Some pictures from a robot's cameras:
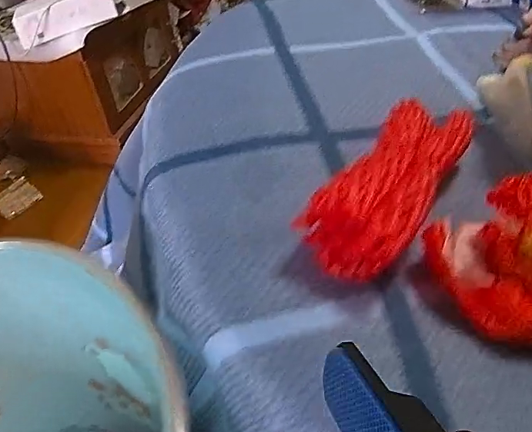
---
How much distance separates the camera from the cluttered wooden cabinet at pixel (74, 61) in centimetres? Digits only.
104.9
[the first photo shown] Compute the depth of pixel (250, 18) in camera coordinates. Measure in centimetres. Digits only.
36.0
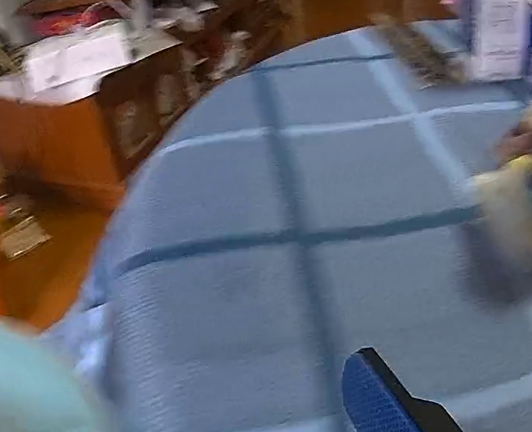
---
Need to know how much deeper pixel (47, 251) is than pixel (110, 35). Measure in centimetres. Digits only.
18.8
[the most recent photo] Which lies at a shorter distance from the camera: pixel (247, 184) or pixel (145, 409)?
pixel (145, 409)
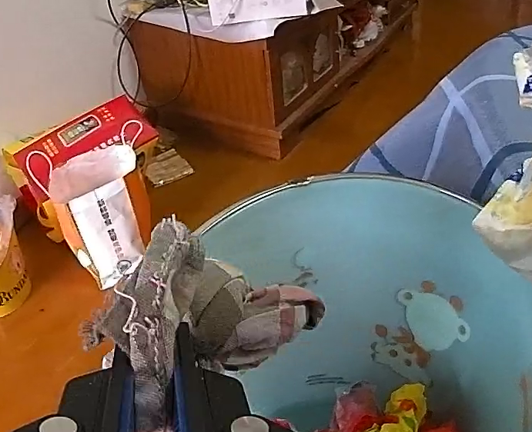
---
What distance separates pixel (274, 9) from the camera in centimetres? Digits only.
109.3
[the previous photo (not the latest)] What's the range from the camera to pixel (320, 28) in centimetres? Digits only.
249.6
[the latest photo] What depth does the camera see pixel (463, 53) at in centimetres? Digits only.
200.7
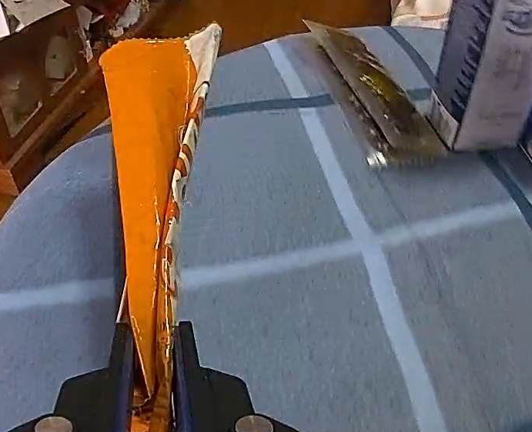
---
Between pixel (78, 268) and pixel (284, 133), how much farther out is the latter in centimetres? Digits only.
7.5
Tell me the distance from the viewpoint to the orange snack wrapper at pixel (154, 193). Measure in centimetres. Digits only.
13.1
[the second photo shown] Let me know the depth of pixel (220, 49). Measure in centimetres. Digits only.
171.8
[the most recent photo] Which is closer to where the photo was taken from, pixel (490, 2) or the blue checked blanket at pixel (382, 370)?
blue checked blanket at pixel (382, 370)
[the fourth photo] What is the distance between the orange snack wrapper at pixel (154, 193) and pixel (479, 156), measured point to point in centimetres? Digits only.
21.5
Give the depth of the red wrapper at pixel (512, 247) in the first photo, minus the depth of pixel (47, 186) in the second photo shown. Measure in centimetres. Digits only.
-117.7
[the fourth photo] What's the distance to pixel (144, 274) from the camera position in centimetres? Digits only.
11.7
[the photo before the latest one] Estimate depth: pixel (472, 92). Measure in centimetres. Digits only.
36.3
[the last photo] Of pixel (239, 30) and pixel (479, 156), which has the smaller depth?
pixel (479, 156)
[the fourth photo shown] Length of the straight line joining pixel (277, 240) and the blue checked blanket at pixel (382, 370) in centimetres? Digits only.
7.4
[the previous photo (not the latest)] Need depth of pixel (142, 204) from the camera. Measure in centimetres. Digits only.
102.6
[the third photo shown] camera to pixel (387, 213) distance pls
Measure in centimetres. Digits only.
29.9
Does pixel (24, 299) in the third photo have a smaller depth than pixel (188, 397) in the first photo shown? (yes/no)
No
